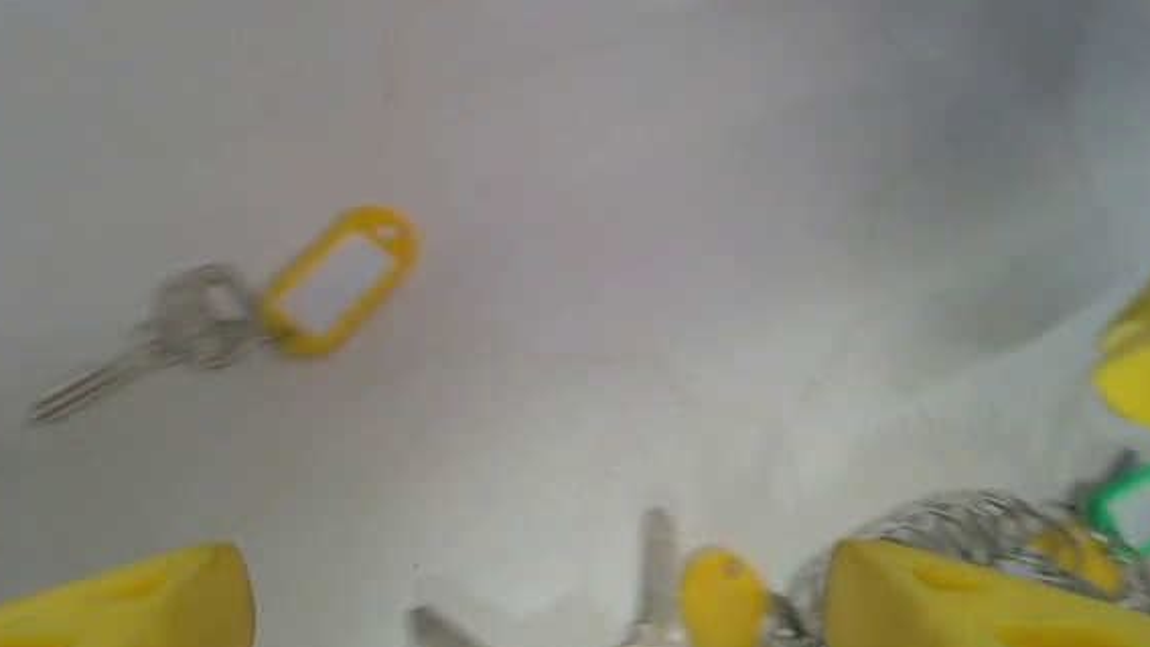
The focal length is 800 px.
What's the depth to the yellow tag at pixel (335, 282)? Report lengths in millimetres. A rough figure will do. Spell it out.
Two hundred three millimetres.

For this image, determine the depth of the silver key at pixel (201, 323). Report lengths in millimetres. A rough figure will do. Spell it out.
One hundred ninety-one millimetres.

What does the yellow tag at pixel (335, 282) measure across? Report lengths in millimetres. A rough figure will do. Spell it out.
Twenty-two millimetres.

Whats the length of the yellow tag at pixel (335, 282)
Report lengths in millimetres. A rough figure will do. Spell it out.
Forty-seven millimetres.

